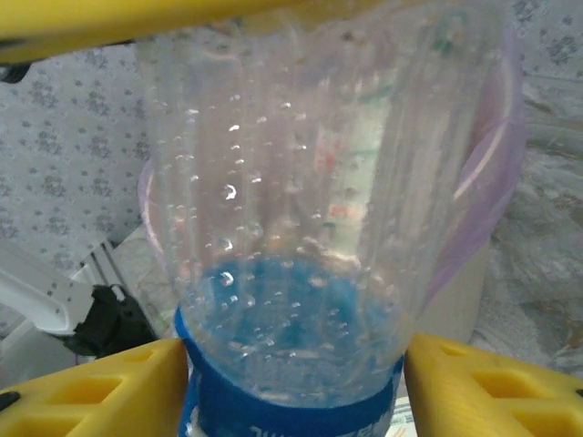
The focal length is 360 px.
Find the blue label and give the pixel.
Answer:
(284, 421)

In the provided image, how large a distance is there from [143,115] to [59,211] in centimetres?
26.2

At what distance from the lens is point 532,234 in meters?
0.435

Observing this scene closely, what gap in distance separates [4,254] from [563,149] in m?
0.703

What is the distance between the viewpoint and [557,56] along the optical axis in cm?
55.6

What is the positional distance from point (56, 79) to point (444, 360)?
76.5 centimetres

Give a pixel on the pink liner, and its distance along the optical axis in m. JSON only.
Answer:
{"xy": [511, 137], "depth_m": 0.174}

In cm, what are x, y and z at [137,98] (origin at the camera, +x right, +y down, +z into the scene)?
(-31.8, -24.6, 72.2)

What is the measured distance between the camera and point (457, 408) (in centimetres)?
6.5

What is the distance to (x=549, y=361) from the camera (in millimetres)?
355

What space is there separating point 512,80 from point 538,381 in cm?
18.1

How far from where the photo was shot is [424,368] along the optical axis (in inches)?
3.12

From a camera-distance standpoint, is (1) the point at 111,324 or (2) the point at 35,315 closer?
(2) the point at 35,315

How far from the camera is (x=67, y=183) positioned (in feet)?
2.321

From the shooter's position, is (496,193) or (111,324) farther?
(111,324)

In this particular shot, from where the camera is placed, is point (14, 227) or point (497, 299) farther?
point (14, 227)

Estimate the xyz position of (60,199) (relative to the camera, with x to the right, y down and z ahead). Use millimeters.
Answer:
(-468, -39, 711)

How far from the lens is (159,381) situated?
7.6cm

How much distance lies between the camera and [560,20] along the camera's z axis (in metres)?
0.519
